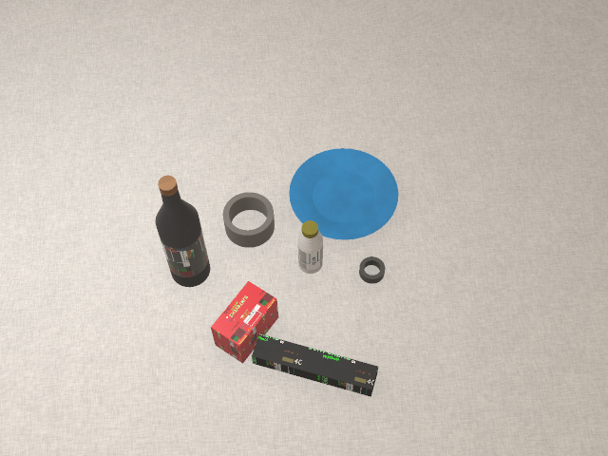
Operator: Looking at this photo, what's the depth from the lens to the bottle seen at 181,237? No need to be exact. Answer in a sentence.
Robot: It's roughly 5 ft from the lens.
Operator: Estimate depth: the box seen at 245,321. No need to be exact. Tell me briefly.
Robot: Roughly 5 ft.
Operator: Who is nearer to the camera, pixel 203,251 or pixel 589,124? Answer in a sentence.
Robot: Pixel 203,251 is closest.
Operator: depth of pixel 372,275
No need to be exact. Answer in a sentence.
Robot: I'd say 5 ft.
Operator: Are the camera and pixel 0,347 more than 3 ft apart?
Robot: Yes
